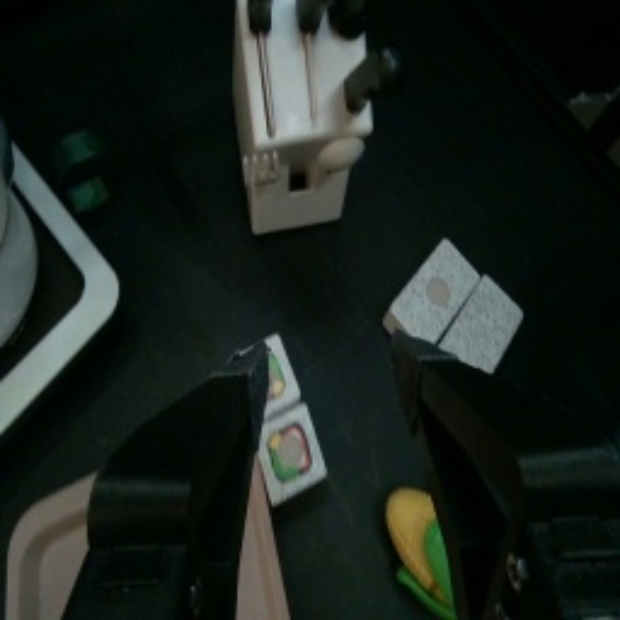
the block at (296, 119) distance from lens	0.223m
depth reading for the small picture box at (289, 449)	0.239m
